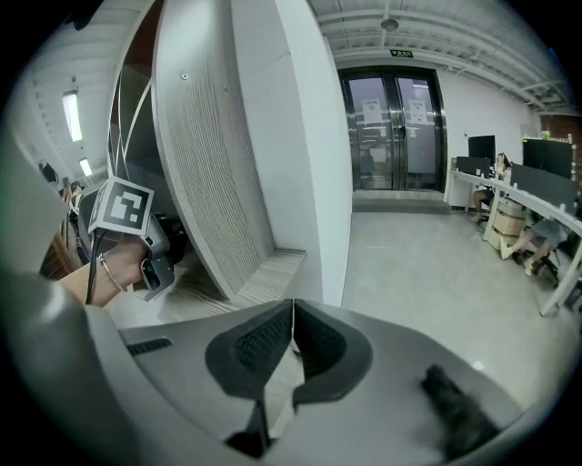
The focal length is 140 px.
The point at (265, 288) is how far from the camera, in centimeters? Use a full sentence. Seen from the camera, the point at (265, 288) lies at a depth of 18.2 cm.
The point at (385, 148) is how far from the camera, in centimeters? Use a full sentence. Seen from the camera, the point at (385, 148) lies at a depth of 201.5 cm.
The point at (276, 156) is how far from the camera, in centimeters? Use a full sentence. Seen from the camera, the point at (276, 156) lies at a depth of 18.1 cm.
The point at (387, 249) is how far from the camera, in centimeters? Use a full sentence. Seen from the camera, the point at (387, 249) lies at a depth of 132.7 cm.
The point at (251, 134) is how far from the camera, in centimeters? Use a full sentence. Seen from the camera, the point at (251, 134) lies at a depth of 17.6 cm.
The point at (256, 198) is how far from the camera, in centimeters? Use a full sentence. Seen from the camera, the point at (256, 198) lies at a depth of 20.7 cm.
